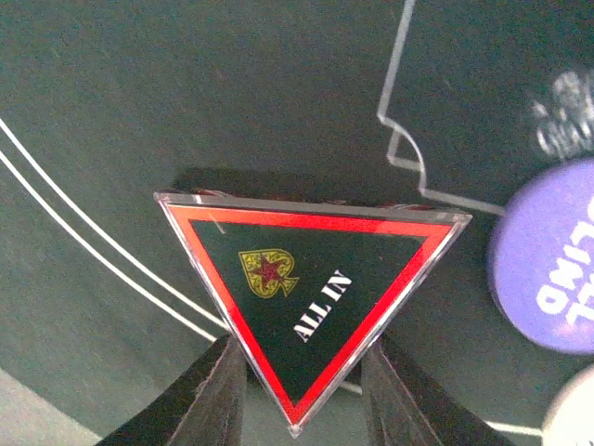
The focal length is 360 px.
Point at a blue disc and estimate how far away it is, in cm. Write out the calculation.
Location: (548, 260)
Edge pixels: (541, 175), (541, 345)
Apparent span = 345 - 175 = 170 px
Physical span ≈ 4.2 cm
Distance = focal length · physical span / apparent span = 360 · 4.2 / 170 = 8.9 cm
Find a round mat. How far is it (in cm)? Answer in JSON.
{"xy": [140, 111], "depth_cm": 8.4}
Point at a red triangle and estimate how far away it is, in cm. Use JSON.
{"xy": [311, 288], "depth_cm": 7.9}
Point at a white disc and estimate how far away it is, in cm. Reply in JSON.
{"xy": [570, 413], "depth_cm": 9.6}
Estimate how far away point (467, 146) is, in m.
0.083
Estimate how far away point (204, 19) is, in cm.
7.9
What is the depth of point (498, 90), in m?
0.080
